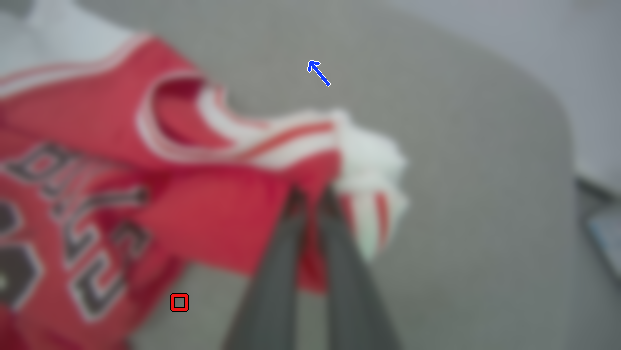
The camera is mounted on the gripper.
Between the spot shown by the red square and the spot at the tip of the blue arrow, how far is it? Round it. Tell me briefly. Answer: Looks like 23 cm.
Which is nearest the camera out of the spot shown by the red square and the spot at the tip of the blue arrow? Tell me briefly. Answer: The nearer one is the spot shown by the red square.
